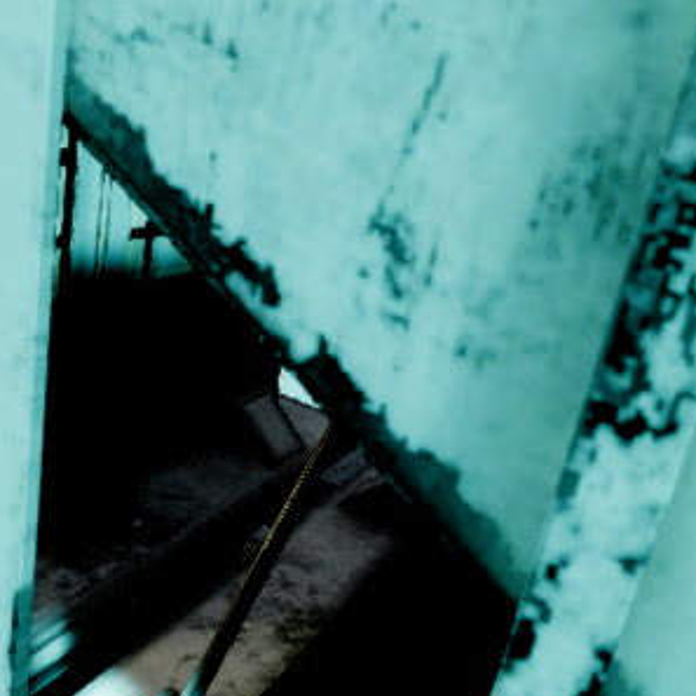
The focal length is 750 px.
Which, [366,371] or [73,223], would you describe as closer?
[366,371]

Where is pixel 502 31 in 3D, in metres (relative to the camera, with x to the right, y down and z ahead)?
(0.11, -0.23, 0.53)

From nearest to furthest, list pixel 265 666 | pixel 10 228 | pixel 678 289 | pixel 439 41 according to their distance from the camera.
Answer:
pixel 678 289
pixel 439 41
pixel 10 228
pixel 265 666

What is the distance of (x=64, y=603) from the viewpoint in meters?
2.58

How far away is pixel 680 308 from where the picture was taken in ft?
1.55

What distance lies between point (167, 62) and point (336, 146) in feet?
0.57

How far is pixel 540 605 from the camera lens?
57 cm

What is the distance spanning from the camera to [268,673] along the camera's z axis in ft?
7.86

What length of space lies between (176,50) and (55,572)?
2.42 metres

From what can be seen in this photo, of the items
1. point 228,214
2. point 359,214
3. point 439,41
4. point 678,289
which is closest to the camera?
point 678,289

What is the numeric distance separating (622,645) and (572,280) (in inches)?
12.0

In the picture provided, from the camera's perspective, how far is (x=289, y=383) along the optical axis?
8164 millimetres

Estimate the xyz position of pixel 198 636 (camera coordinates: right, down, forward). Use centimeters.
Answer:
(-46, 93, 251)

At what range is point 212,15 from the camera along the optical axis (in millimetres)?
642

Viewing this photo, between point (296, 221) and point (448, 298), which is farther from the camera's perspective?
point (296, 221)

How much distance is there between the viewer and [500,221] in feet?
1.84

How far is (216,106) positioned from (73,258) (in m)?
2.19

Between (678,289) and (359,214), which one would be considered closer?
(678,289)

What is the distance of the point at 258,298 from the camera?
0.68 metres

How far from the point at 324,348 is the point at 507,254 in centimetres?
19

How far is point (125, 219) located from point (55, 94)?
7.18 feet

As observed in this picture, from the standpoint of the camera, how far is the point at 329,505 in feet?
11.0

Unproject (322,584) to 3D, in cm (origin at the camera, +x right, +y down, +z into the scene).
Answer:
(-7, 88, 284)
